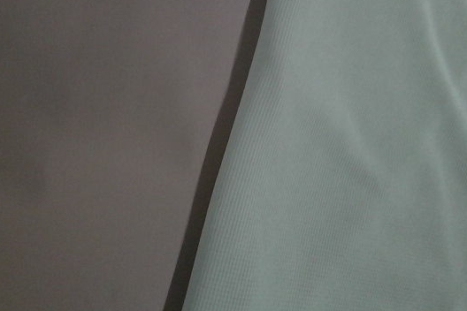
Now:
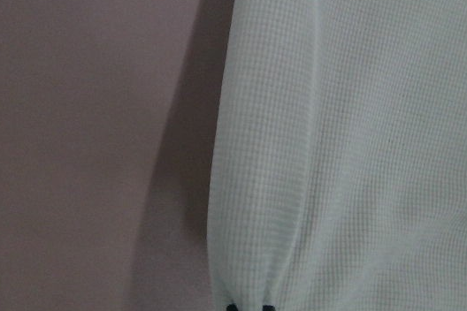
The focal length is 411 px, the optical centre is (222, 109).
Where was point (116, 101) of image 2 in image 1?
out of view
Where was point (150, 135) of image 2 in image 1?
out of view
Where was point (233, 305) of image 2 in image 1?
out of view
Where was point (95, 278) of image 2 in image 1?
out of view
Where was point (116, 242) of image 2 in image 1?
out of view
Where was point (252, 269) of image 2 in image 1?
out of view
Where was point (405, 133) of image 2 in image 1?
out of view
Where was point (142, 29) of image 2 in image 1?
[129, 287]
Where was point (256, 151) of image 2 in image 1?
out of view
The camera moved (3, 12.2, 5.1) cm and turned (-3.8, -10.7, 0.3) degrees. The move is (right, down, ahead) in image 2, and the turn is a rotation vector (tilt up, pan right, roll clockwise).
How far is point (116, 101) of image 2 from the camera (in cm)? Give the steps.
In image 1: out of view, so can't triangulate
Estimated depth ≈ 18.8 cm
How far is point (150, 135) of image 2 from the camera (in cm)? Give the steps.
In image 1: out of view, so can't triangulate
Estimated depth ≈ 19.0 cm
